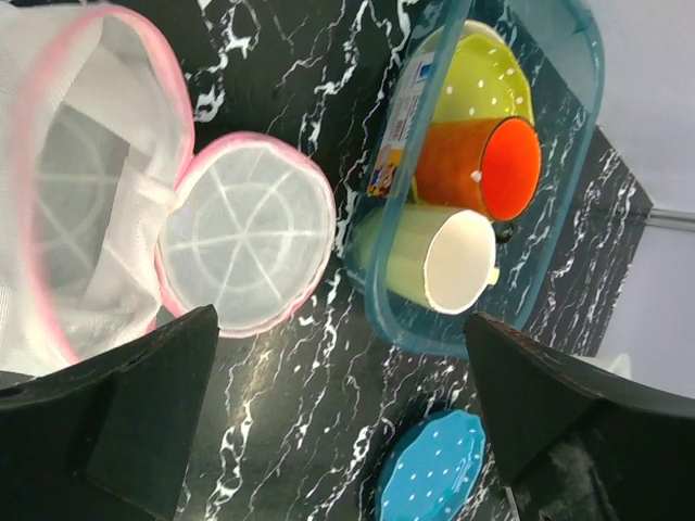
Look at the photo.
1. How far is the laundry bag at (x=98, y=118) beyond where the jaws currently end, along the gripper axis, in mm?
119 mm
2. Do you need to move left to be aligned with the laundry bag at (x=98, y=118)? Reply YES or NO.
YES
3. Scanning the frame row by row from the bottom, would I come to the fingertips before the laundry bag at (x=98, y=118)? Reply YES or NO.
YES
